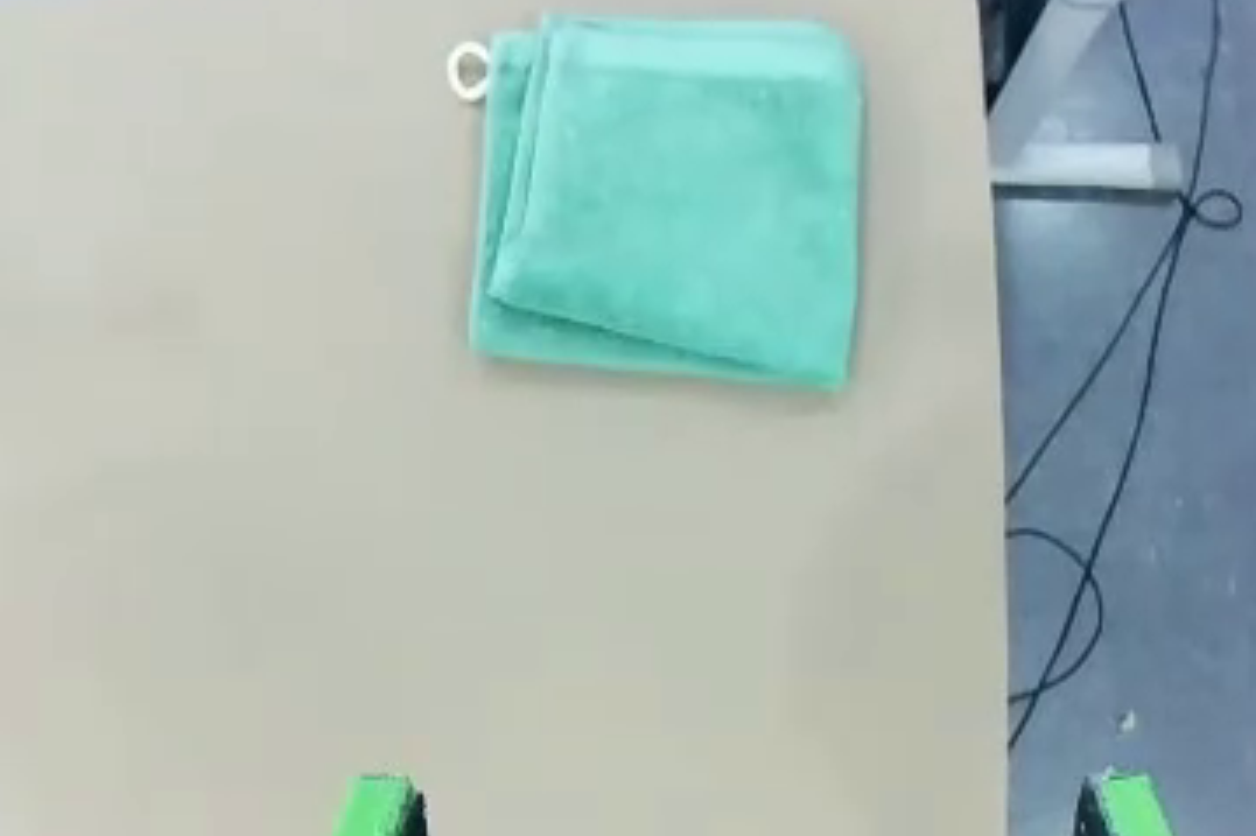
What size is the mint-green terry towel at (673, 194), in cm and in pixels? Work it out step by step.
True span ≈ 18.3 cm
Edges: (484, 180), (858, 208)
Apparent span = √((858 - 484)² + (208 - 180)²) = 375 px
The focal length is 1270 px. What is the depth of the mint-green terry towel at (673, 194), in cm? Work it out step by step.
Depth = focal length · true span / apparent span = 1270 · 18.3 / 375 = 62.0 cm
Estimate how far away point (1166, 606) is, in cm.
148.5
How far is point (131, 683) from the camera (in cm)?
57.1
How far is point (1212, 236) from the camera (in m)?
1.552
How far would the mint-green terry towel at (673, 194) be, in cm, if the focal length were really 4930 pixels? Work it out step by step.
Depth = focal length · true span / apparent span = 4930 · 18.3 / 375 = 240.6 cm
